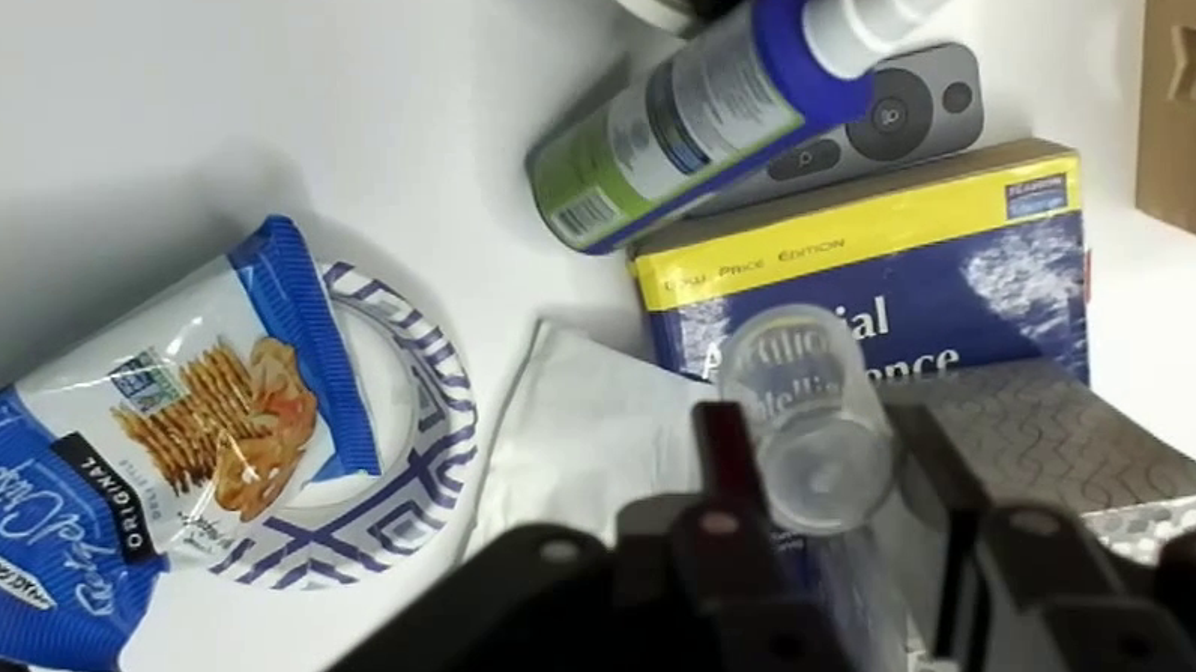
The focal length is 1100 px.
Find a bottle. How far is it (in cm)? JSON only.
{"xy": [764, 83], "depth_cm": 32.0}
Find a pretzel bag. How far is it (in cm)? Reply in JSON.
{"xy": [102, 474], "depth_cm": 41.6}
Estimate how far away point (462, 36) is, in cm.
43.8
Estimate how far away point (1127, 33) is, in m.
0.471
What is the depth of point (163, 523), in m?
0.428
